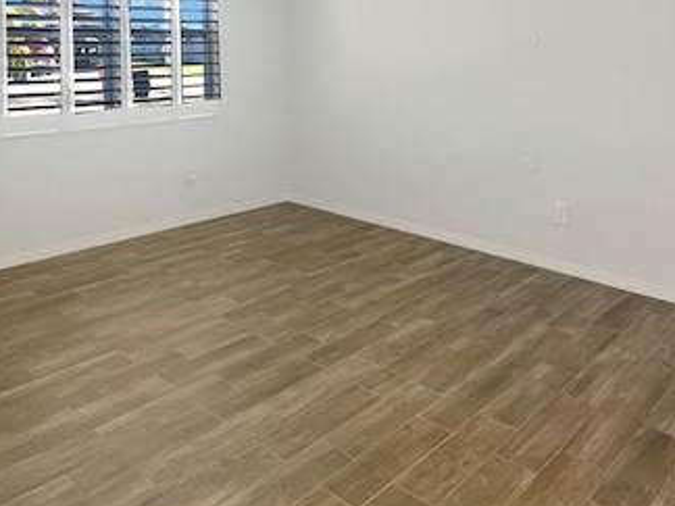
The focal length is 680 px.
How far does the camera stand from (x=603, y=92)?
14.9 ft

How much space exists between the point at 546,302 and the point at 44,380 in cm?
287

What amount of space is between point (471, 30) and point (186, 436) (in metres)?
3.63

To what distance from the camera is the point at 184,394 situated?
2.99 m

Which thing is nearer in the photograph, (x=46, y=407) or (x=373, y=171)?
(x=46, y=407)

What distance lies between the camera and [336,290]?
4.36m

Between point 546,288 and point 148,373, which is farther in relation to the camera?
point 546,288

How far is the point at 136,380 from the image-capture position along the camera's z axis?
3085mm

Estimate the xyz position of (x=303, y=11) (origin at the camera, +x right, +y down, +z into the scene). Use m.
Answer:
(-0.32, -2.19, 6.06)

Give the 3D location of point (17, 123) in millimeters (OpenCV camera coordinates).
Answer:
(-2154, -868, 4269)

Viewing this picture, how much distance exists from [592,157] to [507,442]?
2.44 meters

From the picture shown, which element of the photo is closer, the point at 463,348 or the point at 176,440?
the point at 176,440

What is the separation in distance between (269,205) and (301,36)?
5.17ft

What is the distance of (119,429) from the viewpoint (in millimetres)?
2687

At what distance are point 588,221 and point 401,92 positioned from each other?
170cm

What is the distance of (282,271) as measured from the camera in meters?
4.64

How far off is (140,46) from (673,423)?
410cm

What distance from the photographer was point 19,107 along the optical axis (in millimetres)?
4269

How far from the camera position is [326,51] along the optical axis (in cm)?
596

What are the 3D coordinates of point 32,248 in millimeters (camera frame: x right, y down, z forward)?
(-2137, -23, 4516)

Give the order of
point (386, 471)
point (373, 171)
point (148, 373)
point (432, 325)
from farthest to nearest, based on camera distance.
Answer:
point (373, 171)
point (432, 325)
point (148, 373)
point (386, 471)

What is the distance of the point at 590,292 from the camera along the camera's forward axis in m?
4.58

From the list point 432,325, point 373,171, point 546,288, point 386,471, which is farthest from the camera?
point 373,171
